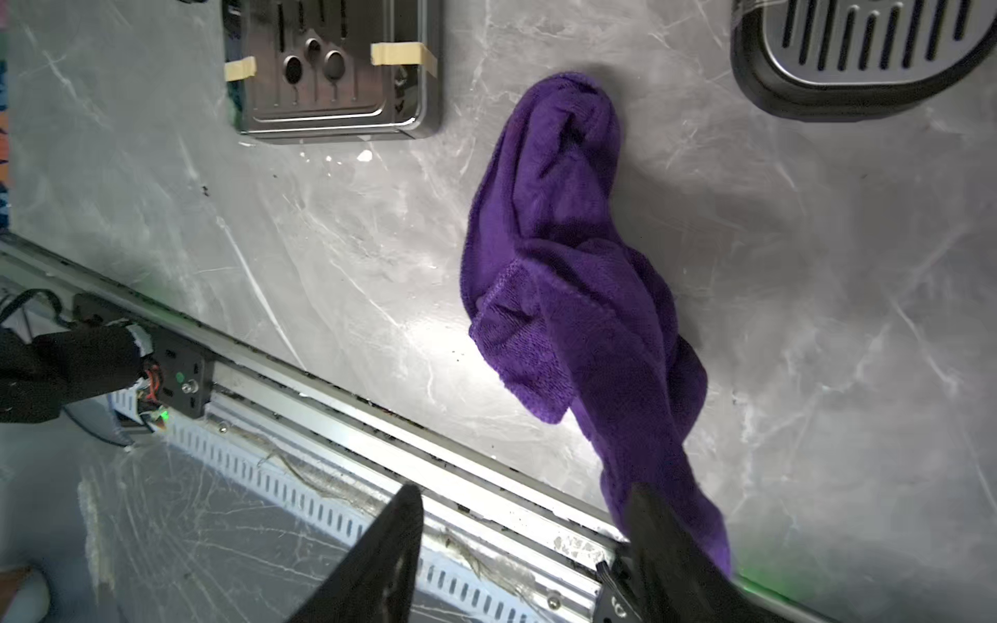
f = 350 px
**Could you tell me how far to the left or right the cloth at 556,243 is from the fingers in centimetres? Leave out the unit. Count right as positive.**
2.2

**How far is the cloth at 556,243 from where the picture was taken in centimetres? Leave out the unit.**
19.4

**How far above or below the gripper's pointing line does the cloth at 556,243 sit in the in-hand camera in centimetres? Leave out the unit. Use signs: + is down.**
-2.9

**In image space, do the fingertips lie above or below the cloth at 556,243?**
below

